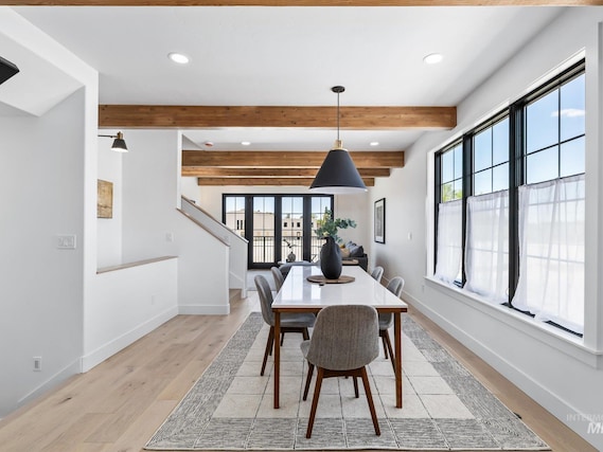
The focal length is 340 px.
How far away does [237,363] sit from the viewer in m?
3.05

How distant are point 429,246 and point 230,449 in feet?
11.6

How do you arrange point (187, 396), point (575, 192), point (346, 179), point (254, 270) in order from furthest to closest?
point (254, 270) > point (346, 179) > point (187, 396) > point (575, 192)

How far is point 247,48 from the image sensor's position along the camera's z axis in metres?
2.53

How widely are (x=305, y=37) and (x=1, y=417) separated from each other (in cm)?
390

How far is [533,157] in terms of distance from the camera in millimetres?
2540

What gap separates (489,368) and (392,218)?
4.22 metres

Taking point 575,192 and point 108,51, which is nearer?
point 575,192

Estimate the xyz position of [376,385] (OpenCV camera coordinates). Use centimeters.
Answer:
(57, 121, 258)

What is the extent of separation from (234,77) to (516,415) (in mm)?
3310

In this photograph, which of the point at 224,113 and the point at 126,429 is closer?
the point at 126,429

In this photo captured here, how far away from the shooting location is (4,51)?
7.24 ft

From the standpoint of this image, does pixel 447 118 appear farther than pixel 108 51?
Yes

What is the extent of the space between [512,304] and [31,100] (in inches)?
162

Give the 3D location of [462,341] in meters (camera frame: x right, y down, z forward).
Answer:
(1.65, 1.18, 3.48)

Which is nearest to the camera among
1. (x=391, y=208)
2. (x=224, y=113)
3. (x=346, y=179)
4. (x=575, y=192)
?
(x=575, y=192)

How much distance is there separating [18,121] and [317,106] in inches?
106

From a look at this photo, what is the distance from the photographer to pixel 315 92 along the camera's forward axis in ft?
11.0

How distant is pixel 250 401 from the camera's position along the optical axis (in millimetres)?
2370

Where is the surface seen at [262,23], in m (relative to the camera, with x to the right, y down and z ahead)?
(-0.25, -1.32, 2.22)

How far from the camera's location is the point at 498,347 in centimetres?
282

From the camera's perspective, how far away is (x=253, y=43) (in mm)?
2472

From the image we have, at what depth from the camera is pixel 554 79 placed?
90.6 inches
